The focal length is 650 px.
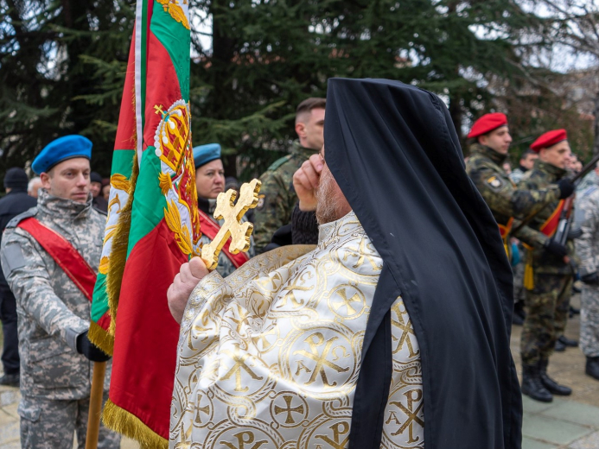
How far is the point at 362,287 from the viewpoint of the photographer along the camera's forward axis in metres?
1.48

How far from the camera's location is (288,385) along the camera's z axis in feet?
4.56

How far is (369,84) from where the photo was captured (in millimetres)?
1621

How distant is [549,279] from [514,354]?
193cm

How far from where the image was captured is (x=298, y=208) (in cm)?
294

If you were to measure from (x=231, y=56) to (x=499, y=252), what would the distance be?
388 inches

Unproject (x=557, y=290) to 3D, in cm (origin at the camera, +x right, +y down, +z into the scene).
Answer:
(236, 61, 610)

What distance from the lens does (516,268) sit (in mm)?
9194

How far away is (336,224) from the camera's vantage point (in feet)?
5.44

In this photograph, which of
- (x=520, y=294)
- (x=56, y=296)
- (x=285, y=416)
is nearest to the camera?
(x=285, y=416)

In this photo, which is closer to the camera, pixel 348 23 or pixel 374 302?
pixel 374 302

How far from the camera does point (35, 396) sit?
3.30 metres

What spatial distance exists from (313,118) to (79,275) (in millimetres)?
1861

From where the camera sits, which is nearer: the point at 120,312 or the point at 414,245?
the point at 414,245

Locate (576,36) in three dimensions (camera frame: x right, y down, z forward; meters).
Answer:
(4.88, -3.32, 11.68)

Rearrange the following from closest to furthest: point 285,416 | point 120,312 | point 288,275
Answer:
point 285,416 < point 288,275 < point 120,312

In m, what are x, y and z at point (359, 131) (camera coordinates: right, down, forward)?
(0.15, -0.23, 1.62)

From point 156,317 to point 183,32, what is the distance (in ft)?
3.79

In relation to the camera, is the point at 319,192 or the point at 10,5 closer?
the point at 319,192

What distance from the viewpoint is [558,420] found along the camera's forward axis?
559 cm

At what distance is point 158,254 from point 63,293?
1.24m

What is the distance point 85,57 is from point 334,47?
12.9ft

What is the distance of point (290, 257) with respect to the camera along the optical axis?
1974mm
